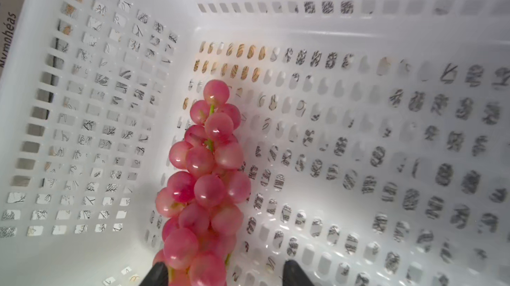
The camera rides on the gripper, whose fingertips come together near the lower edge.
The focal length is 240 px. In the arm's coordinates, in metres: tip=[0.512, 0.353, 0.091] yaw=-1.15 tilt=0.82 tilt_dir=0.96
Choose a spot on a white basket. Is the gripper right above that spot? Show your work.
White basket: at (395, 101)
Where the gripper would land: (272, 245)
Gap right in the picture ≈ 0.074 m
Gap up in the picture ≈ 0.077 m
Picture right, in the arm's axes = (cos(yaw), sin(yaw)) = (cos(-1.15), sin(-1.15)) = (0.408, -0.913)
Picture up, in the arm's axes = (-sin(yaw), cos(yaw)) = (0.913, 0.408)
Move = gap right × picture right + gap up × picture up = 0.074 × (0.408, -0.913) + 0.077 × (0.913, 0.408) = (0.100, -0.036) m
New position = tip + move = (0.512, 0.353) + (0.100, -0.036) = (0.612, 0.317) m
Distance to move = √(0.100² + (-0.036)²) = 0.106 m
Lined up (within 0.02 m)? 0.106 ≥ 0.02, so no
